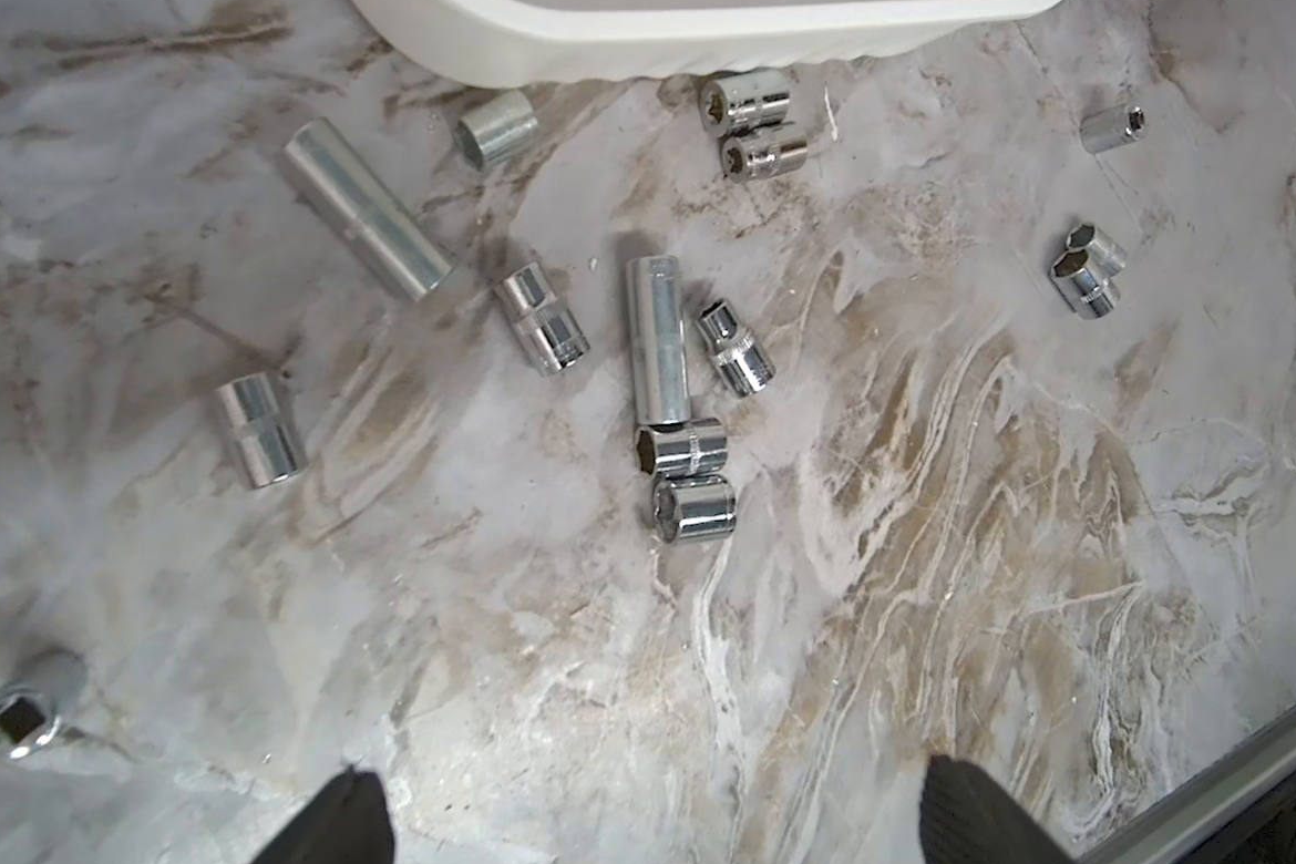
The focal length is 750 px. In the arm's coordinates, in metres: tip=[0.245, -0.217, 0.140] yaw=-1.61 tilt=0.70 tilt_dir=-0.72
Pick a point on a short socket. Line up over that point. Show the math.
Short socket: at (696, 505)
Going straight down, the gripper lands at: (443, 600)
Error right in the image ≈ 0.070 m
Error up in the image ≈ 0.023 m
Image right, in the arm's axes = (cos(yaw), sin(yaw)) = (cos(-1.61), sin(-1.61)) = (-0.039, -0.999)
Image up, in the arm's axes = (-sin(yaw), cos(yaw)) = (0.999, -0.039)
Move = error right × image right + error up × image up = 0.070 × (-0.039, -0.999) + 0.023 × (0.999, -0.039) = (0.020, -0.071) m
Goal = tip + move = (0.245, -0.217) + (0.020, -0.071) = (0.265, -0.288) m
Length of the move = √(0.020² + (-0.071)²) = 0.074 m
Lined up before the move (within 0.02 m)? 0.074 ≥ 0.02, so no
